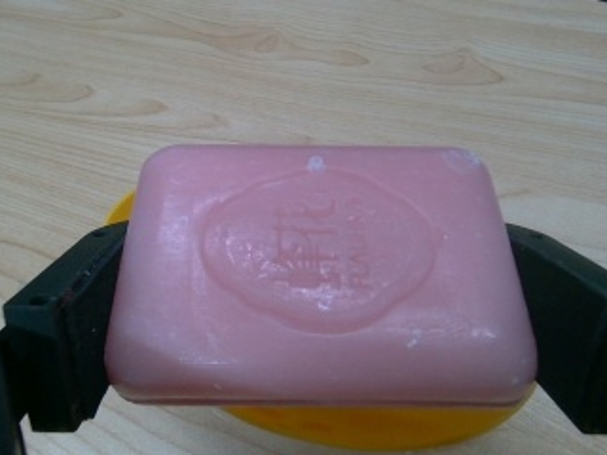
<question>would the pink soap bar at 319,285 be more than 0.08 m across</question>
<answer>No</answer>
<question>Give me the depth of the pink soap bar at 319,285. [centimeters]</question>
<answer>7.2 cm</answer>
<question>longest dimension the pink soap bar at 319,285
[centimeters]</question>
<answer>7.3 cm</answer>
